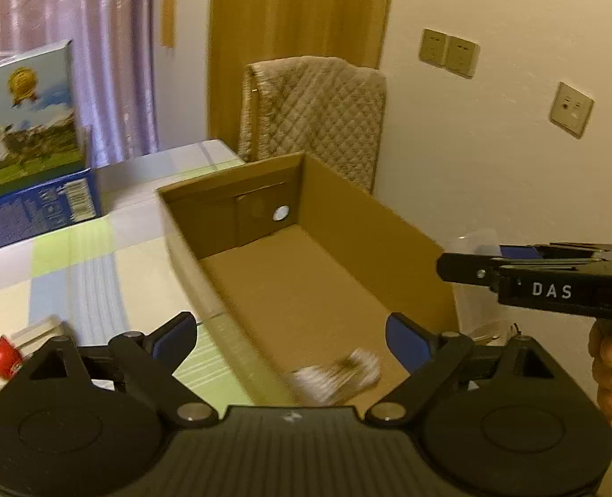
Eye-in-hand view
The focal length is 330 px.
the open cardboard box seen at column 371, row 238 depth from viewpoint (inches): 15
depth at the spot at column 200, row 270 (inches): 10
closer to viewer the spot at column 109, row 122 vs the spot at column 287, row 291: spot at column 287, row 291
